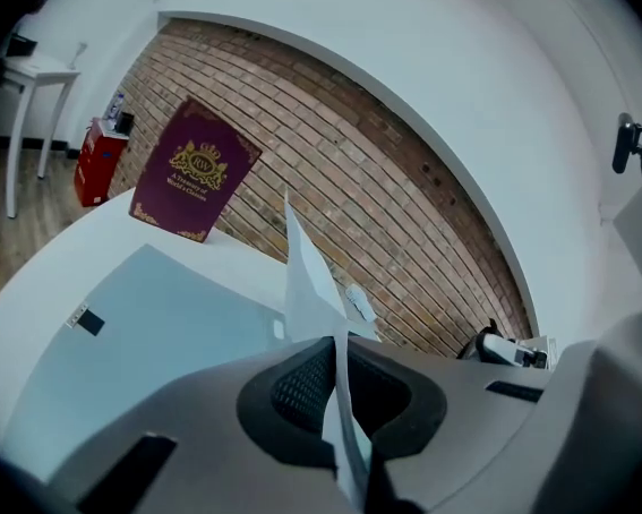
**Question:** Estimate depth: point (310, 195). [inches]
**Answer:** roughly 25 inches

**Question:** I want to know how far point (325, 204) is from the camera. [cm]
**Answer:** roughly 65 centimeters

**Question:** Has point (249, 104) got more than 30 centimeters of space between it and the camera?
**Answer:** yes

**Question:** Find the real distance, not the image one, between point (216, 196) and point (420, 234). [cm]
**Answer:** roughly 72 centimeters

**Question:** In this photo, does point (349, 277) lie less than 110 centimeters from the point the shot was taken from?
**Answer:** yes

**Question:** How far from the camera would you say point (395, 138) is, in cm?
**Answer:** roughly 56 centimeters

